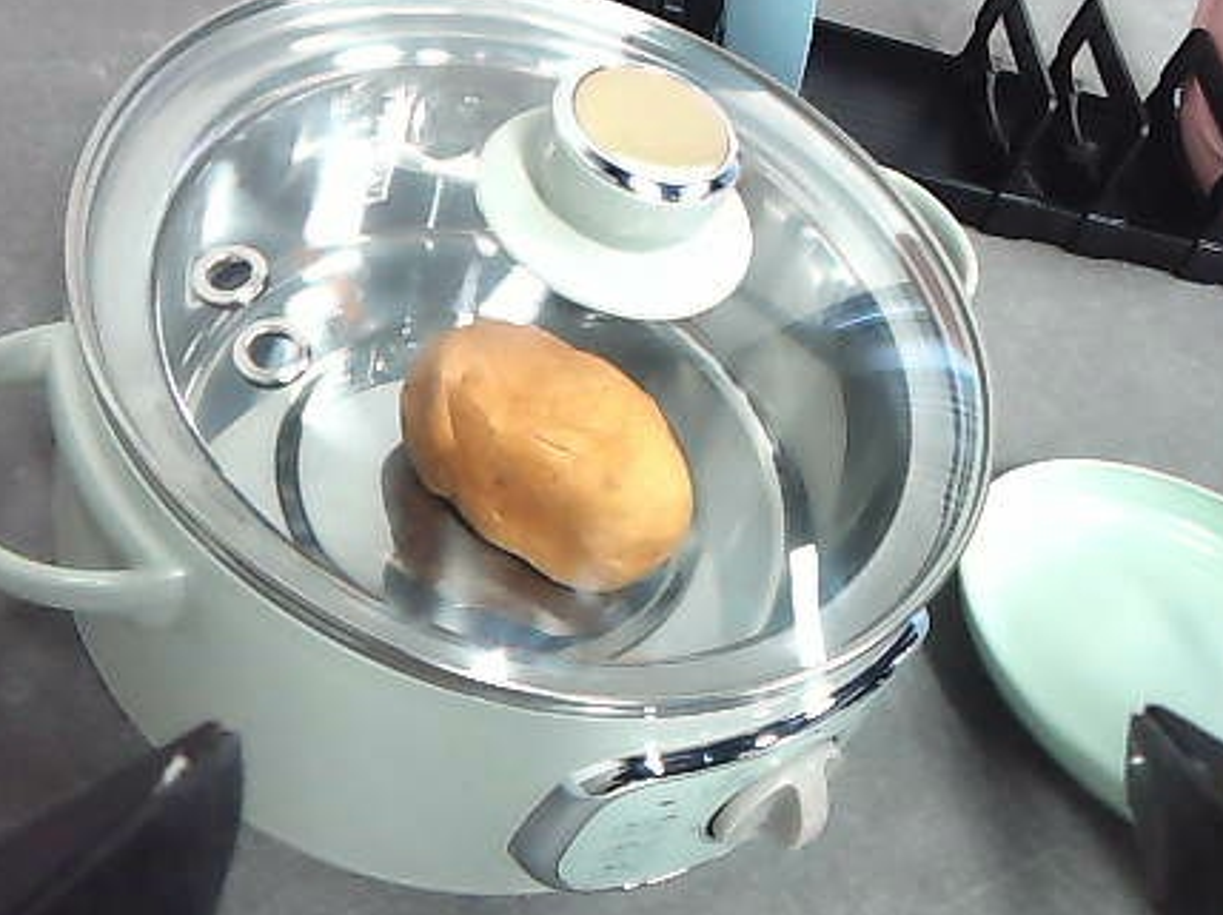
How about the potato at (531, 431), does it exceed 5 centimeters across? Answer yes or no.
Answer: Yes.
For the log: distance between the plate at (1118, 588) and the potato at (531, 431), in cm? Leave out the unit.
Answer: 29.7
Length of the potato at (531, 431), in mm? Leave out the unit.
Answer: 93
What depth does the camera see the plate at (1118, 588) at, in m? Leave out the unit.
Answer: 0.543
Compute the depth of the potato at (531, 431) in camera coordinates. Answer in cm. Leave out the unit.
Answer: 35.6
